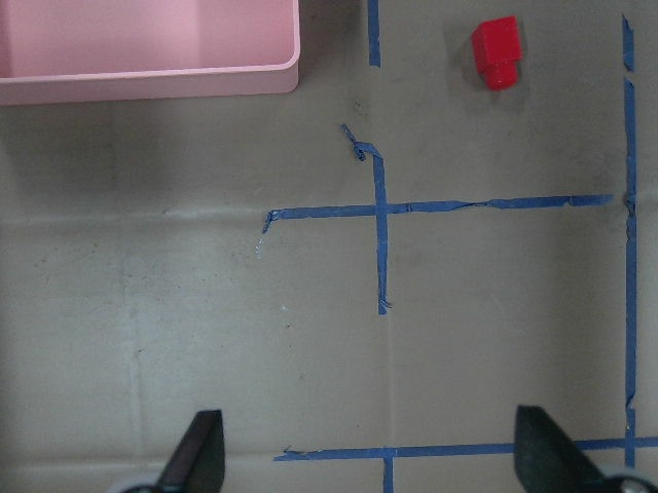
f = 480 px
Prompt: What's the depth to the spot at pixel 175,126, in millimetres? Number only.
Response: 455

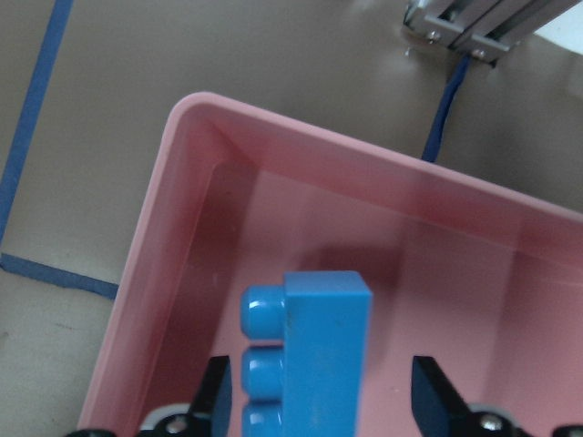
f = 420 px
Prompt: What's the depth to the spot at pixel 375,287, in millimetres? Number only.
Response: 278

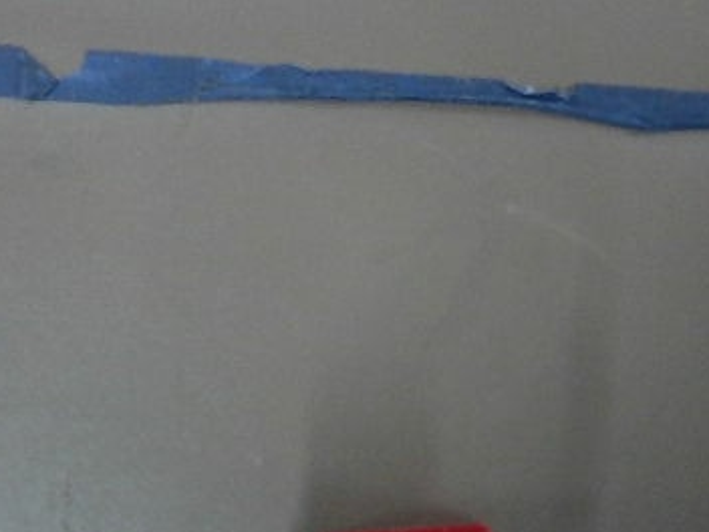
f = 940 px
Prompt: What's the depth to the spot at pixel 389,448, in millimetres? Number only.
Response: 169

